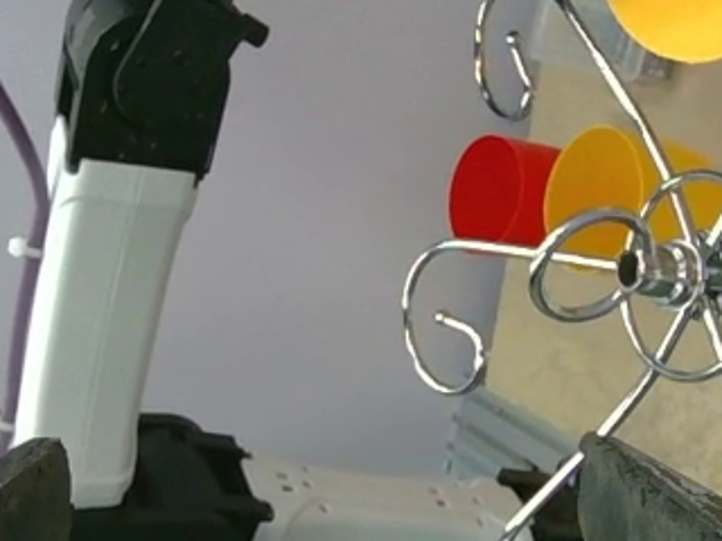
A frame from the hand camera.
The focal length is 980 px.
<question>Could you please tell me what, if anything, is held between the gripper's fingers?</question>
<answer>Nothing that can be seen</answer>
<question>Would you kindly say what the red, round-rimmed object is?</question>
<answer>A red plastic cup</answer>
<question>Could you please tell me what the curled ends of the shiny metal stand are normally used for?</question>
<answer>Hanging things, such as mugs</answer>
<question>How much greater is the camera distance to the surface at 490,172 than to the spot @ 689,271?</question>
<answer>39.2 centimeters</answer>
